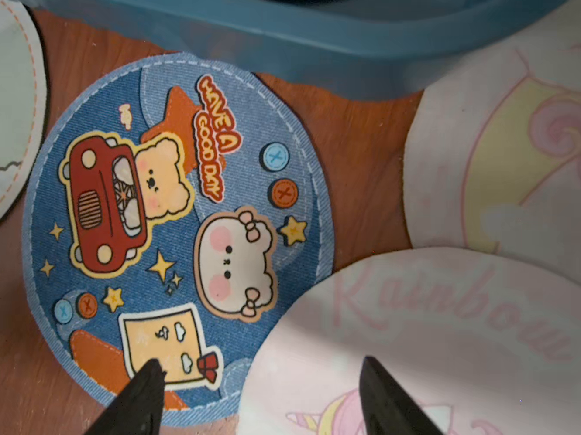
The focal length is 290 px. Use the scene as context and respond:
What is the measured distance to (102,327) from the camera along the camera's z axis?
0.498ft

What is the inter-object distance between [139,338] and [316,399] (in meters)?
0.09

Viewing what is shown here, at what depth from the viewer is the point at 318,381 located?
13.8 centimetres

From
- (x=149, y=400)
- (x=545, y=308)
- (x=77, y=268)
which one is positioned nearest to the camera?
(x=149, y=400)

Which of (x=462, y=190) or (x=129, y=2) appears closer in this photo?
(x=129, y=2)

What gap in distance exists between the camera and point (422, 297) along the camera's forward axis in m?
0.13

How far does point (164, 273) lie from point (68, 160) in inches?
3.33

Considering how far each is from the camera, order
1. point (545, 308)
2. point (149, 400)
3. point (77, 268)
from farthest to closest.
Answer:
1. point (77, 268)
2. point (545, 308)
3. point (149, 400)

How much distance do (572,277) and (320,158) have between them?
0.354 feet

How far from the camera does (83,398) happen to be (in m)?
0.15

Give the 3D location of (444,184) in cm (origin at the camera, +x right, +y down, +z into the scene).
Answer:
(6.5, -1.4, 13.1)

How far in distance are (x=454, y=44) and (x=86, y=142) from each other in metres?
0.17

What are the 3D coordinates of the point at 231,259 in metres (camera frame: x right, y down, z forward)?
(-0.030, 0.019, 0.143)

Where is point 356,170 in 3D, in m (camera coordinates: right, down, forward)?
(0.029, -0.020, 0.136)

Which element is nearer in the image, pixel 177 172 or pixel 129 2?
pixel 129 2

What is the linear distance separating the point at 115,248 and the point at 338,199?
0.392 ft

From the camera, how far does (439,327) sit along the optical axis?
13.2 cm

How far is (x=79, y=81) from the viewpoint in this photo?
0.16 metres

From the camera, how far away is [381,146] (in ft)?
0.44

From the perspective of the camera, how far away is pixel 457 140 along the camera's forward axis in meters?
0.13

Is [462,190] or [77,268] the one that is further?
[77,268]

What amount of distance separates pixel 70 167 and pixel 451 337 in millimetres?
207

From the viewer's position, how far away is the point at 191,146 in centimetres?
14.6
